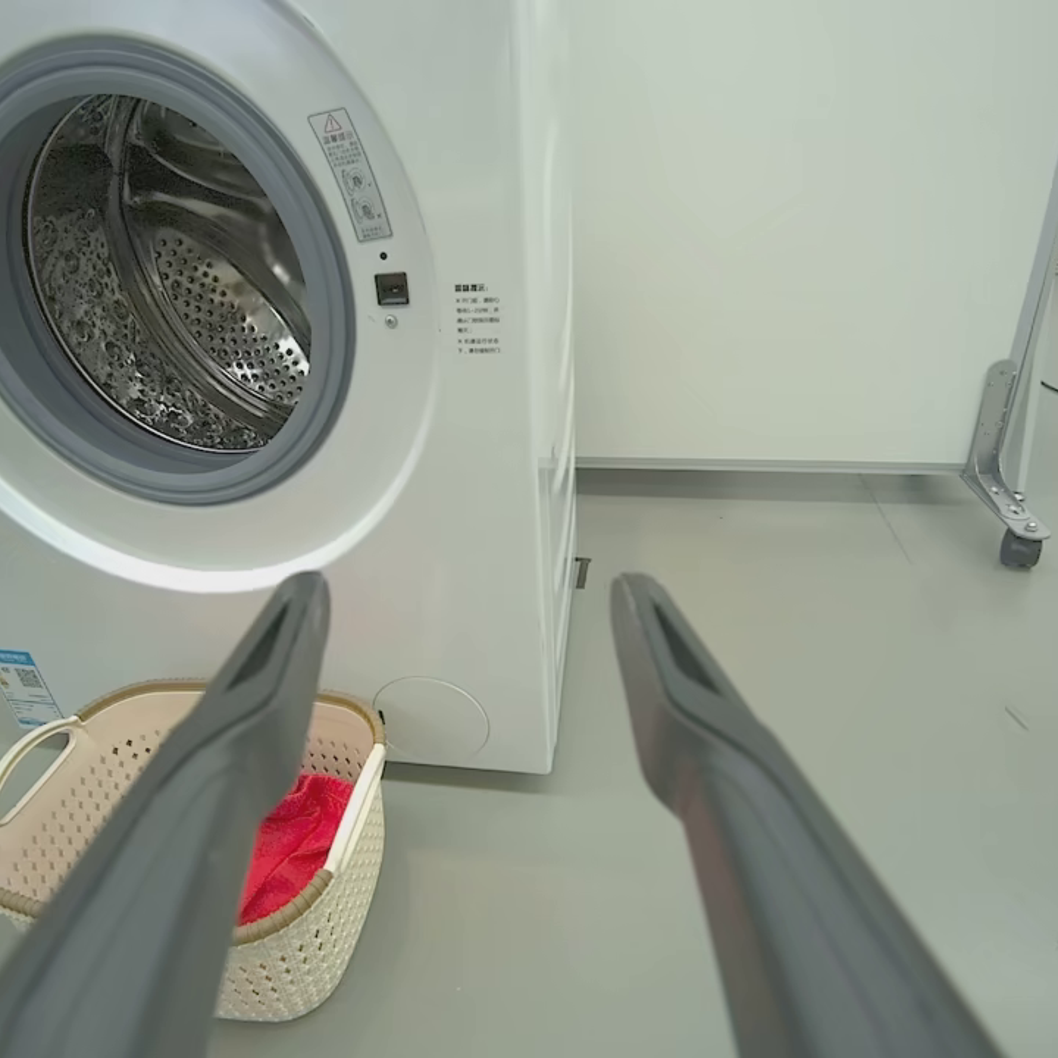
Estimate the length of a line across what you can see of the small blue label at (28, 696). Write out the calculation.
Actual size ≈ 9.0 cm
Opposite edges: (4, 650), (43, 723)
Apparent size = √((43 - 4)² + (723 - 650)²) = 83 px
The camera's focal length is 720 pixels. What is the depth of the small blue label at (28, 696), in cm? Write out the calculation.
Distance = focal length × actual size / apparent size = 720 × 9.0 / 83 = 78.1 cm
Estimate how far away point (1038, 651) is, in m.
0.797
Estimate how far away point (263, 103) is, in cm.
44.4
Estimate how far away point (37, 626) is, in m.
0.696
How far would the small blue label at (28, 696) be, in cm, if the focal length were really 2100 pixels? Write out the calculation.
Distance = focal length × actual size / apparent size = 2100 × 9.0 / 83 = 227.7 cm
